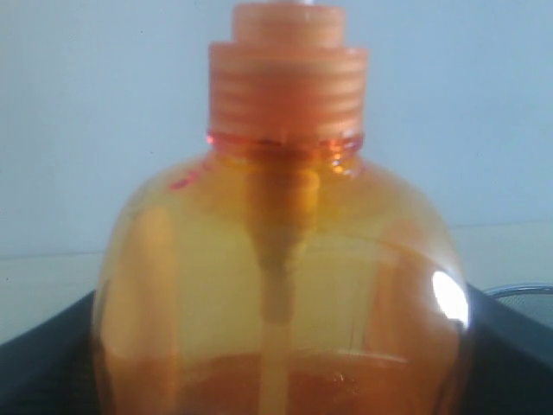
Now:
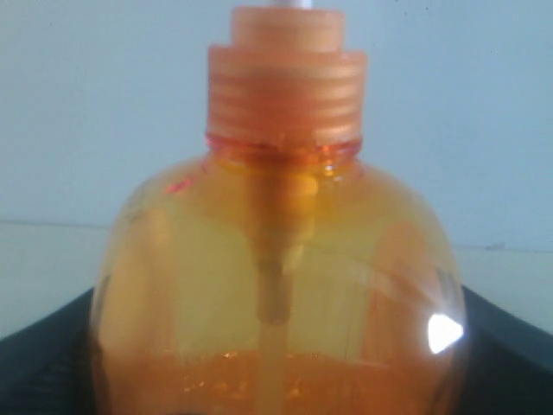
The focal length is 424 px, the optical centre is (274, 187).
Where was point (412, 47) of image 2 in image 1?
[174, 16]
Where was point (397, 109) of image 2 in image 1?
[173, 83]
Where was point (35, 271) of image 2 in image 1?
out of view
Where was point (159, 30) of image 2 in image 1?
out of view
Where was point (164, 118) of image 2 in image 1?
out of view
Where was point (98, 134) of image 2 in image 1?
out of view
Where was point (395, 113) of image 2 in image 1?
[171, 88]
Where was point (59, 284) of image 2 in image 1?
out of view
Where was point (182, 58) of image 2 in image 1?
out of view
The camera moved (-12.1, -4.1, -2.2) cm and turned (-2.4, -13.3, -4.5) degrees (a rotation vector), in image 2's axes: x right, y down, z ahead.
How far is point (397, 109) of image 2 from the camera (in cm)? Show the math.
Same point in image 1: (173, 83)
Lens distortion: small
Without the rotation = (173, 83) rotated by (2.4, 13.3, 4.5) degrees = (282, 63)
Disparity in x = 282 - 397 = -115 px
Pixels from centre = 282 - 274 = 8 px
Depth = (focal length * move right - pixels from centre * move ahead) / disparity = (424 * (-12.1) - 8 * (-2.2)) / (-115) = (-5130.4 - (-17.6)) / (-115) = -5112.8 / (-115) = 44.5 cm
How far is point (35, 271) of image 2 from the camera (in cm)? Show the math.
Same point in image 1: out of view, so can't triangulate
Estimated depth: about 45.4 cm
